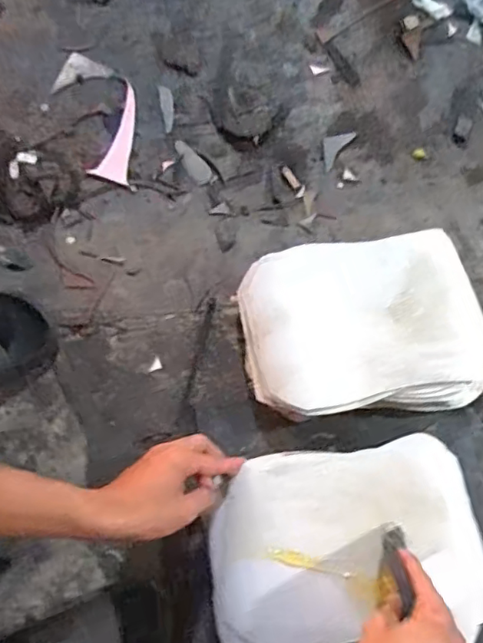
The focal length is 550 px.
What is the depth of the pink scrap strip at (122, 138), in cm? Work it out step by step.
Opposite edges: (128, 80), (95, 177)
Real size ≈ 14.2 cm
Apparent size = sqrt((128 - 95)^2 + (177 - 80)^2) = 102 px
Depth = focal length * real size / apparent size = 550 * 14.2 / 102 = 76.6 cm
